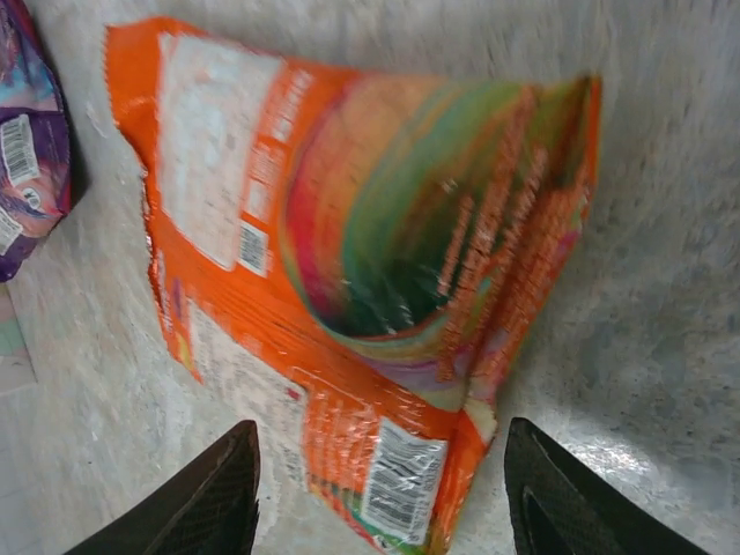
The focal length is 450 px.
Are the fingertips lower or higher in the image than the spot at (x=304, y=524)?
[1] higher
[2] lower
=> 1
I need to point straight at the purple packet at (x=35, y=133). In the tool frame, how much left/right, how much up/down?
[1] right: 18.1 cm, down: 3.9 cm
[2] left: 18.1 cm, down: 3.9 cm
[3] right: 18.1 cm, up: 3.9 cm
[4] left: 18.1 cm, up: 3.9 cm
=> 4
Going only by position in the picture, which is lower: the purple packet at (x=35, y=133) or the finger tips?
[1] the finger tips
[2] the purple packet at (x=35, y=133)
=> 1
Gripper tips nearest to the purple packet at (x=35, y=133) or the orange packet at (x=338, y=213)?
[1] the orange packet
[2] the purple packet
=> 1
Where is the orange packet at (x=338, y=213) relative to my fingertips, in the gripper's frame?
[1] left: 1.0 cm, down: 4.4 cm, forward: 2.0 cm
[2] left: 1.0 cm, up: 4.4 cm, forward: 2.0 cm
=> 2
